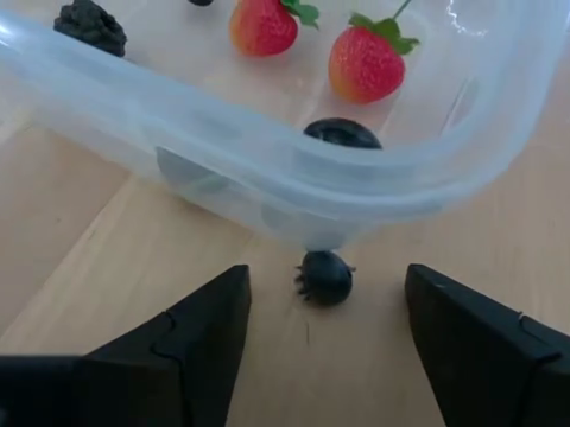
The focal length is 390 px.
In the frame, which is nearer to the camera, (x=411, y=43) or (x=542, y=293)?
(x=542, y=293)

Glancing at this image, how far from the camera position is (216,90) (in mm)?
155

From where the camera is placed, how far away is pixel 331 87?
15.4cm

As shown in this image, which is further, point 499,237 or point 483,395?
point 499,237

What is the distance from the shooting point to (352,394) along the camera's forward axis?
0.337 ft

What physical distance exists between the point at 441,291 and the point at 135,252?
9.0 cm

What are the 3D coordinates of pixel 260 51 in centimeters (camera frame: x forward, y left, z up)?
(15.5, 1.0, 6.5)

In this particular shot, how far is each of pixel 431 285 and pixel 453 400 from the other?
24 mm

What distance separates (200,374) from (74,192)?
9.2cm

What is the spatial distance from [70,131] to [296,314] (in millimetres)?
105

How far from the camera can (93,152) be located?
0.140 meters

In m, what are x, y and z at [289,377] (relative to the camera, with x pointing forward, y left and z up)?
(0.104, -0.001, -0.045)

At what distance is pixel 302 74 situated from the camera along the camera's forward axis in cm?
16.0

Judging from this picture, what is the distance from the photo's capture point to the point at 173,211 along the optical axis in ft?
0.422

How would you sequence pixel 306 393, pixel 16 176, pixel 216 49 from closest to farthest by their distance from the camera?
pixel 306 393 → pixel 16 176 → pixel 216 49

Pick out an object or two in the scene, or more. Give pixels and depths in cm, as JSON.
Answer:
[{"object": "dark blackberry", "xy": [90, 24], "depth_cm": 13.7}]

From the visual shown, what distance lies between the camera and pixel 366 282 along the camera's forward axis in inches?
4.66

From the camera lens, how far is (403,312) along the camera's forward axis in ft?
0.374
